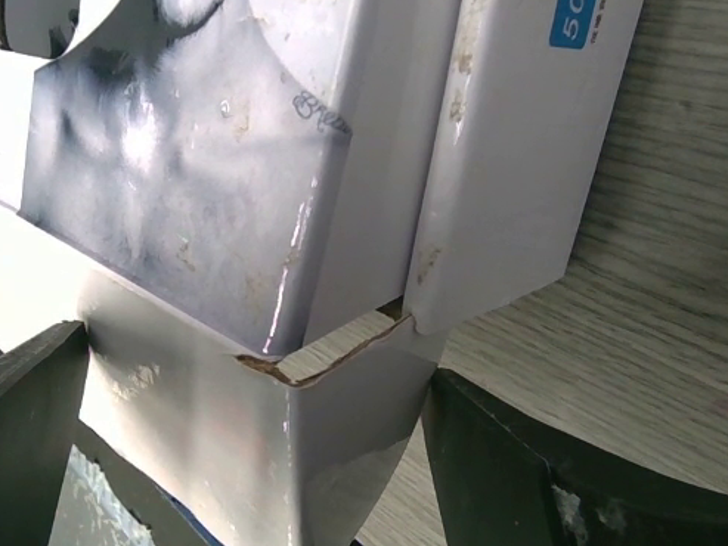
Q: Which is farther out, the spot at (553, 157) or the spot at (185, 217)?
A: spot at (553, 157)
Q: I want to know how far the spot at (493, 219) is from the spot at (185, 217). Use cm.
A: 5.6
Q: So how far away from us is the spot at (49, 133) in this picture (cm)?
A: 13.5
